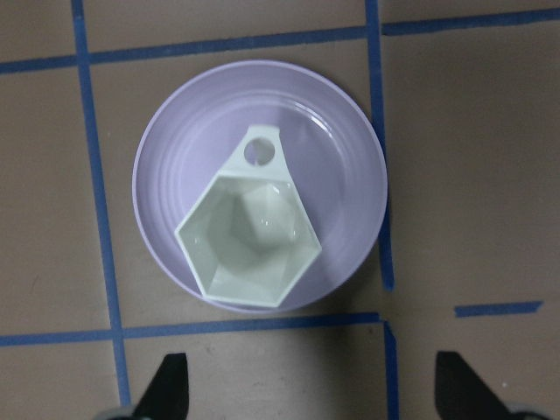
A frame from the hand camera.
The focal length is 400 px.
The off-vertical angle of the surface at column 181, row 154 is 75°.
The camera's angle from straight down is 8°.
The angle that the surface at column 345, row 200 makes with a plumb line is 73°.
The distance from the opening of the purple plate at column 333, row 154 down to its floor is 1.7 centimeters.
